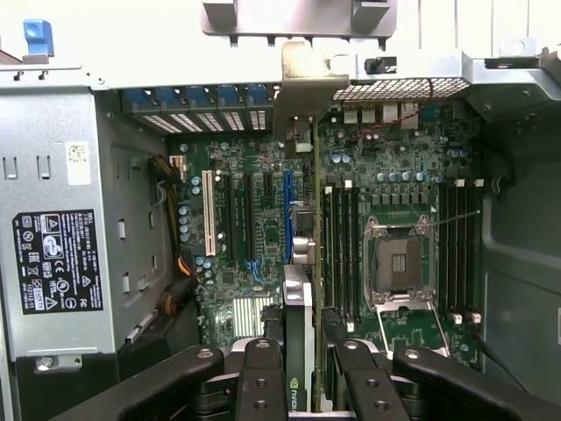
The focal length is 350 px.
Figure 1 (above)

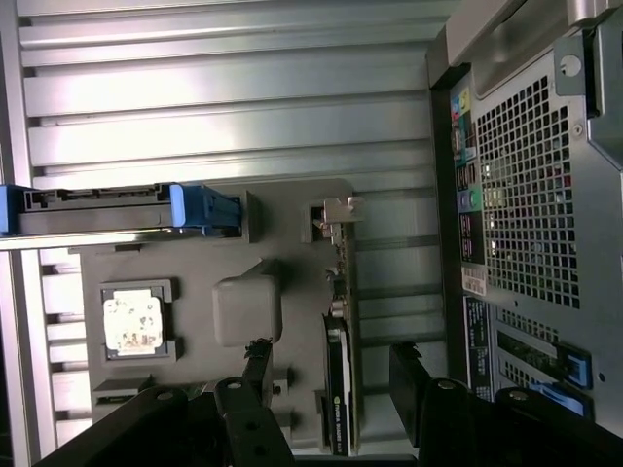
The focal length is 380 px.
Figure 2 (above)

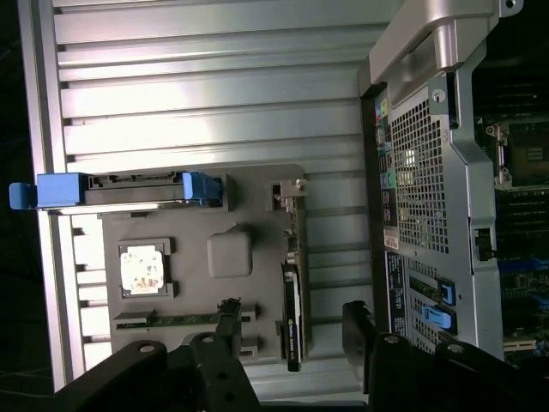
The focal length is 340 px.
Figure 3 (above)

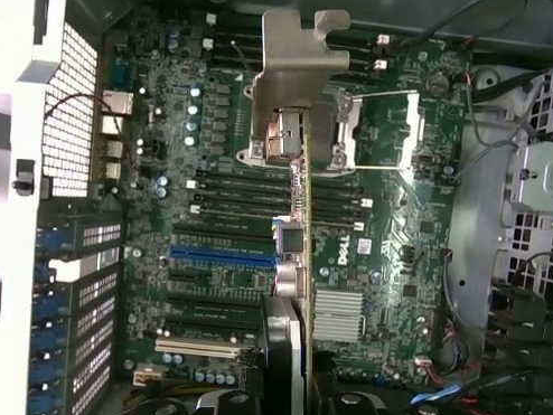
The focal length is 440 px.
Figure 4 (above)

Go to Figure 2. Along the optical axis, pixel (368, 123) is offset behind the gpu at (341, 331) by 7.5 centimeters.
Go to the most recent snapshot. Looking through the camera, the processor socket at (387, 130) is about 39.1 centimeters away.
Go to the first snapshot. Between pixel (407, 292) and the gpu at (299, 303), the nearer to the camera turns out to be the gpu at (299, 303).
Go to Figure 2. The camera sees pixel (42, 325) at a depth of 30.8 centimeters.
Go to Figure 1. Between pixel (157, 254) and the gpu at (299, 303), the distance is 21.4 centimeters.
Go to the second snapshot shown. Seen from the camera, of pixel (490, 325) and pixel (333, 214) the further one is pixel (490, 325).
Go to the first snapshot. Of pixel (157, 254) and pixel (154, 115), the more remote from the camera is pixel (157, 254).
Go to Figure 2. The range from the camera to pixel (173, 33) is 30.5 centimeters.
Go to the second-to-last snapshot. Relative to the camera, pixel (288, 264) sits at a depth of 30.0 centimeters.
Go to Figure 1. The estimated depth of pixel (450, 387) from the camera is 8.9 centimeters.
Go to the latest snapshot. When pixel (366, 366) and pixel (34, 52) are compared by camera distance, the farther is pixel (366, 366).
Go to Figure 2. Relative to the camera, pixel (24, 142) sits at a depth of 30.6 centimeters.
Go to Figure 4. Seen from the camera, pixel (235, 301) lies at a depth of 38.3 centimeters.
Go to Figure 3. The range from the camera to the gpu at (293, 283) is 28.9 centimeters.
